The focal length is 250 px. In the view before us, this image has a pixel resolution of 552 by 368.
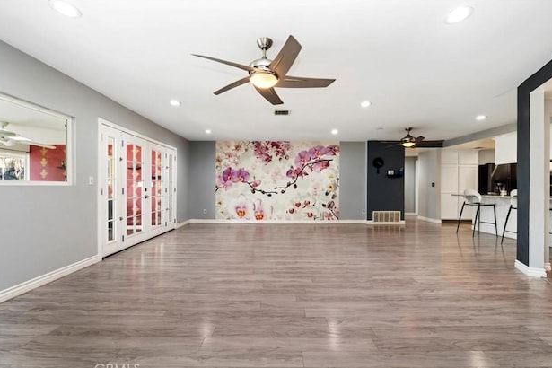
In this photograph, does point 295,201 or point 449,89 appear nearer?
point 449,89

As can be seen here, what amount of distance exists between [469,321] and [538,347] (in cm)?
40

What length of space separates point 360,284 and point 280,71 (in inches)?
98.2

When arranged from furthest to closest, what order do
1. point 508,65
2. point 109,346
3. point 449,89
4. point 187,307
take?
point 449,89, point 508,65, point 187,307, point 109,346

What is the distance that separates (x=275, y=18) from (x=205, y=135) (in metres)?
5.26

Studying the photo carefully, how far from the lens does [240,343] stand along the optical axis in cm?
182

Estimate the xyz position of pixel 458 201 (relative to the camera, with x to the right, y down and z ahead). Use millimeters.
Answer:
(5806, 561, 7923)

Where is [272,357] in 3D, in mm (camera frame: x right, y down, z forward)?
(-24, 1168, 1672)

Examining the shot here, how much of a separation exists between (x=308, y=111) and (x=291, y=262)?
2770 millimetres

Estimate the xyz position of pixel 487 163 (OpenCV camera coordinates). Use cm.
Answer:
(653, -62, 766)

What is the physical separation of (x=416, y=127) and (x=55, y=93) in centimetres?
667

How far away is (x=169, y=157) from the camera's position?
6.53 meters

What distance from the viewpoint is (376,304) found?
242 cm

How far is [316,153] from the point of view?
7.82 meters

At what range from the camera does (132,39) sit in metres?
2.41

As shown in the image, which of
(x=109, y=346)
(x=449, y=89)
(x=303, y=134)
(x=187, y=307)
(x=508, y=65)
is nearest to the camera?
(x=109, y=346)

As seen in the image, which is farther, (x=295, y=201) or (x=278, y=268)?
(x=295, y=201)

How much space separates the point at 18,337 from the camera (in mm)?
1888

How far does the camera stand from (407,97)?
3.96m

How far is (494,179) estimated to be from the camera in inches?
283

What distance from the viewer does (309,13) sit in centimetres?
202

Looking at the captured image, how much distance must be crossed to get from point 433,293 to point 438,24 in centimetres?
262

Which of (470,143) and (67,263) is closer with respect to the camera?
(67,263)
